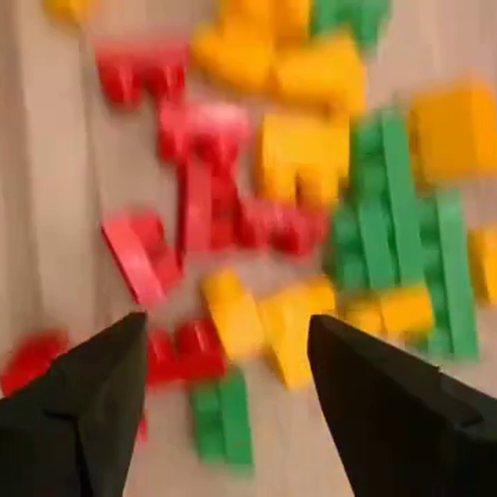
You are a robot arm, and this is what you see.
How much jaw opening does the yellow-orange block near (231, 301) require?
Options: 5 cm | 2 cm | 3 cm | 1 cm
3 cm
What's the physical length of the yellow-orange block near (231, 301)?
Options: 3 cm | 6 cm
6 cm
